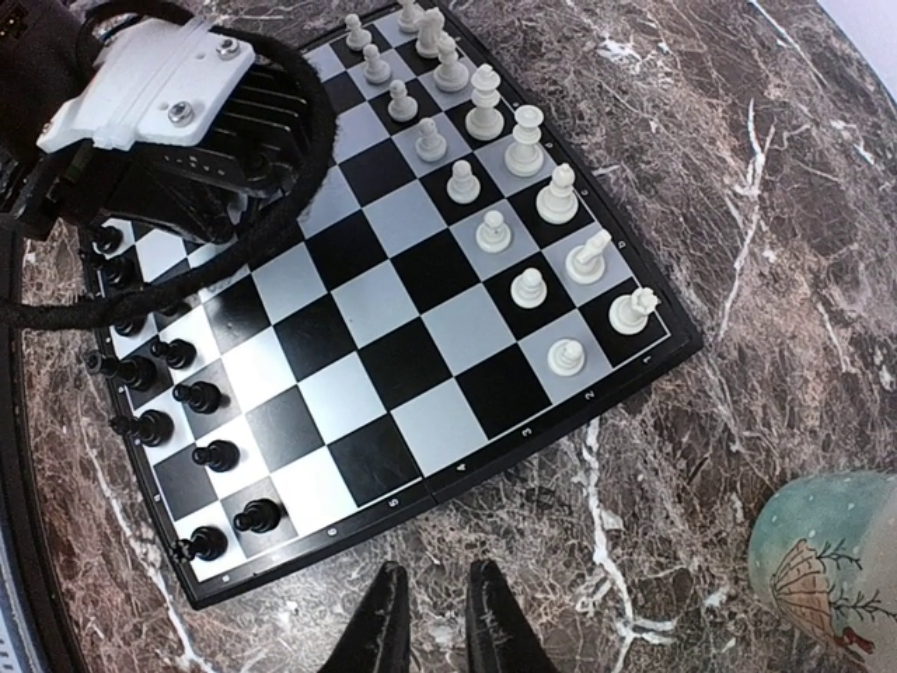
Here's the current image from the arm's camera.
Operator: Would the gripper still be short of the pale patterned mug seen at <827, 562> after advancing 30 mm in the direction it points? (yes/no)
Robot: no
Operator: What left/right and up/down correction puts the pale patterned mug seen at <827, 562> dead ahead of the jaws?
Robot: right by 144 mm, then down by 40 mm
